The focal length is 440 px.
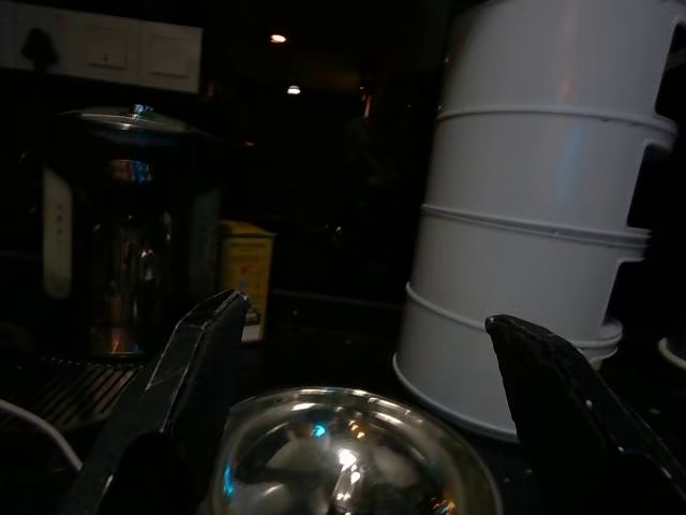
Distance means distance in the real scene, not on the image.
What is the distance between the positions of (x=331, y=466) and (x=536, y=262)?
254mm

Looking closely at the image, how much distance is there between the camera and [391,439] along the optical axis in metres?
0.29

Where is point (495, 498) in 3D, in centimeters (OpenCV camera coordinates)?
(8.3, 13.8, 24.0)

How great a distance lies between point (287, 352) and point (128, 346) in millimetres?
200

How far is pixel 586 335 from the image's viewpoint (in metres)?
0.40

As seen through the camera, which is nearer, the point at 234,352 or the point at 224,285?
the point at 234,352

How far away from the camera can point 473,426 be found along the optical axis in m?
0.42

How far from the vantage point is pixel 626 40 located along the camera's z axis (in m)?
0.35

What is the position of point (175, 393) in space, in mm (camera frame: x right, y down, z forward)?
(-27, 22, 68)

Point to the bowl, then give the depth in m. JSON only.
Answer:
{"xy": [348, 456], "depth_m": 0.279}

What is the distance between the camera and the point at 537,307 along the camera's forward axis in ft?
1.31

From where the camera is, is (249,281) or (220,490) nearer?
(220,490)

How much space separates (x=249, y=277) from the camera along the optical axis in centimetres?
53.2

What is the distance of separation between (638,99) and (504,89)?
10.7cm

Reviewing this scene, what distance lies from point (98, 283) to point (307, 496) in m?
0.26

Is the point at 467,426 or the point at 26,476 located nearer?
the point at 26,476

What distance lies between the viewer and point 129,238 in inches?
14.49

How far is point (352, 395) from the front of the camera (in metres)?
0.31
